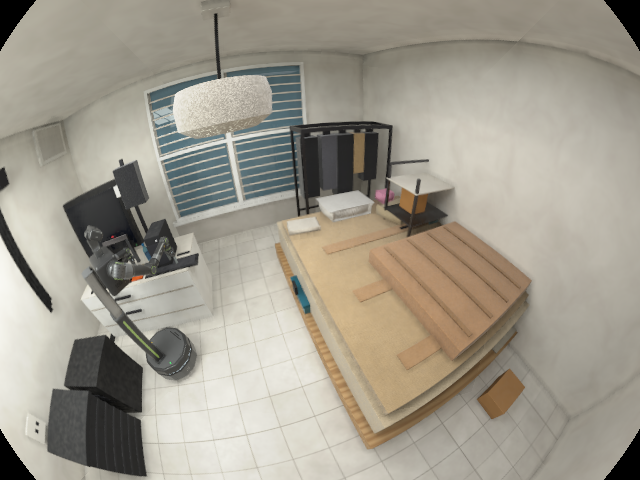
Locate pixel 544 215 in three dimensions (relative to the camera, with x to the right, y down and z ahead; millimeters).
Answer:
(1865, -204, 1184)

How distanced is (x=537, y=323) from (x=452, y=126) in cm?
218.6

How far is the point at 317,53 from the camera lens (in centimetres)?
247.9

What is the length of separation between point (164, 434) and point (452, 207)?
374.3 cm

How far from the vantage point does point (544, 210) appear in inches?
46.25

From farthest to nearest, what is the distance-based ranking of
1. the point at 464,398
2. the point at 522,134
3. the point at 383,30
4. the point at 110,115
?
1. the point at 110,115
2. the point at 383,30
3. the point at 464,398
4. the point at 522,134

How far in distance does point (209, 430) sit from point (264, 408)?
0.555m

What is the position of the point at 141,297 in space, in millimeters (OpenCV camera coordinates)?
(-1864, 600, 1765)

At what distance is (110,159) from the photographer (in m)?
2.085

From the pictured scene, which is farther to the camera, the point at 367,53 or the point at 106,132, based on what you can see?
the point at 367,53

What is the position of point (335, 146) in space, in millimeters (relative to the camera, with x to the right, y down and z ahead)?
(191, -1152, 2593)

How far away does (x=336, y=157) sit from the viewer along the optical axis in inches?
105.56

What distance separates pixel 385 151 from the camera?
308.9 centimetres

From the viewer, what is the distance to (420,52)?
69.40 inches

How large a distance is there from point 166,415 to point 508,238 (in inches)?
142.07

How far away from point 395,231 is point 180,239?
8.043 feet

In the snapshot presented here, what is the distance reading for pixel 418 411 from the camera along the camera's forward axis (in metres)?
1.209

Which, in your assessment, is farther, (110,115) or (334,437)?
(110,115)

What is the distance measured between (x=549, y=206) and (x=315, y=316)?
89.35 inches

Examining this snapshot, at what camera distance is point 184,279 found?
6.178 ft

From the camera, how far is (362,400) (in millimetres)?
1189

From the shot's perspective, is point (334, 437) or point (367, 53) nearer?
point (334, 437)

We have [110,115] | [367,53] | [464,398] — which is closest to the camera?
[464,398]
